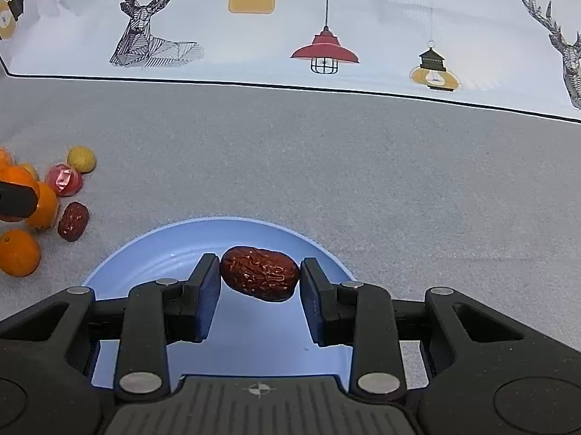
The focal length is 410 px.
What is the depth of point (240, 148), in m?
0.379
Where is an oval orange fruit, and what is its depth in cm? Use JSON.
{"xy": [16, 251], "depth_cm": 26.7}
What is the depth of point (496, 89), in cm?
43.6
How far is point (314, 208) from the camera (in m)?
0.325
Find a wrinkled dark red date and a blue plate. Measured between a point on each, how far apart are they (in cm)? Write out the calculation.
Wrinkled dark red date: pixel (268, 276), depth ≈ 13.6 cm
Blue plate: pixel (256, 339), depth ≈ 24.5 cm
Gap across the image ≈ 7.2 cm
Depth gap = 24.5 - 13.6 = 10.9 cm
Distance = √(gap across the image² + depth gap²) = √(7.2² + 10.9²) = 13.1 cm
